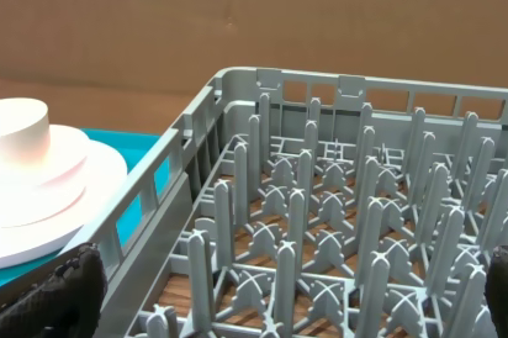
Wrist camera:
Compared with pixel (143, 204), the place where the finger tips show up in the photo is lower.
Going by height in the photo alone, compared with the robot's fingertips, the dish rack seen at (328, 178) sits higher.
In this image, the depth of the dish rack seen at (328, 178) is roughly 42.5 centimetres.
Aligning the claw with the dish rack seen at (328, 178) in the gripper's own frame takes 3.5 centimetres right and 16.2 centimetres down.
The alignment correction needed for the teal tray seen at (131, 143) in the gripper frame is 19.7 centimetres left and 15.5 centimetres down.
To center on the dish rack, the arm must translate right.
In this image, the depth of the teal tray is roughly 48.0 centimetres.
